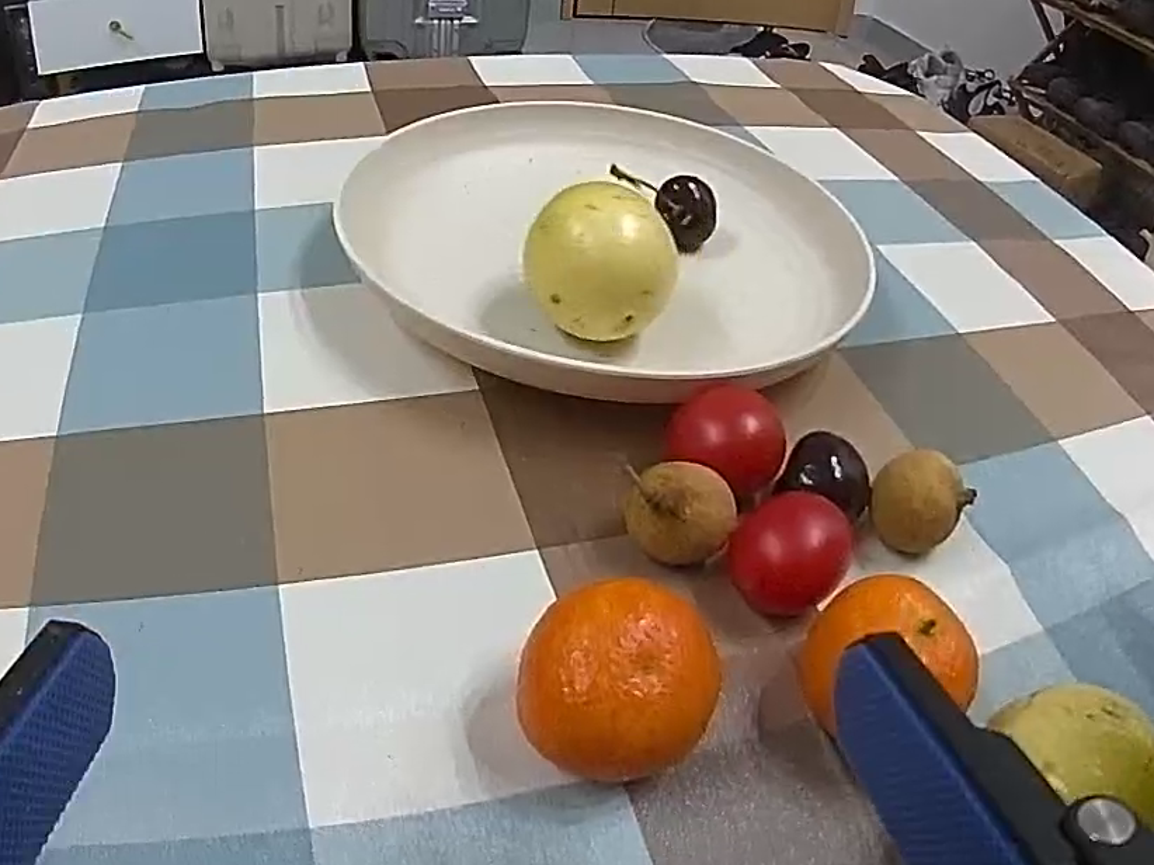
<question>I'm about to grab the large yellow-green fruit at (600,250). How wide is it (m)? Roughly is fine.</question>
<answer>Around 0.05 m, I'd say.</answer>
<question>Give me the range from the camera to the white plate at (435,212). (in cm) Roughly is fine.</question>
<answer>I'd estimate 34 cm.</answer>
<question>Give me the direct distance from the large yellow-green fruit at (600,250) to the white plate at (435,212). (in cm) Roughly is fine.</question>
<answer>10 cm or so.</answer>
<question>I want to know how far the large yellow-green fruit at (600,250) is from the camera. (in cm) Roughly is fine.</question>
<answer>I'd estimate 25 cm.</answer>
